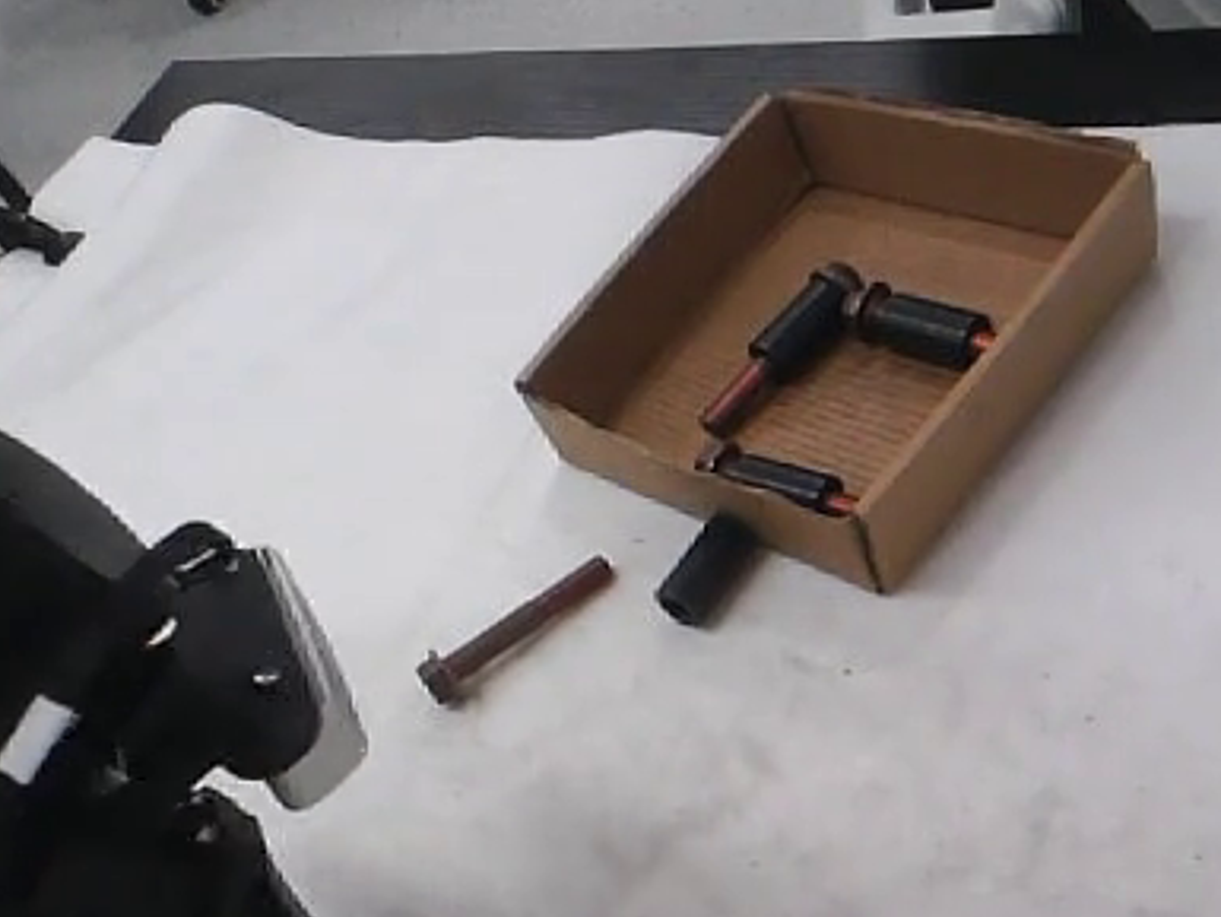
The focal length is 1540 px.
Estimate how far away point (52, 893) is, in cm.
31.9
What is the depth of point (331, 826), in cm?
51.3
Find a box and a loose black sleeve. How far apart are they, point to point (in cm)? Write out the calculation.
Box: pixel (1019, 388), depth ≈ 47.8 cm
Loose black sleeve: pixel (711, 569), depth ≈ 49.3 cm
Gap in the image plane ≈ 10.8 cm
Depth gap = 49.3 − 47.8 = 1.5 cm
Straight-line distance = √(gap in the image plane² + depth gap²) = √(10.8² + 1.5²) = 10.9 cm
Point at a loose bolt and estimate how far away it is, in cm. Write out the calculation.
Pixel: (518, 629)
Edge pixels: (429, 687), (612, 566)
Span in pixels = √((612 − 429)² + (687 − 566)²) = 219 px
Physical span ≈ 7.4 cm
Depth = focal length × physical span / span in pixels = 1540 × 7.4 / 219 = 52.0 cm
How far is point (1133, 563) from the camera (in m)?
0.45
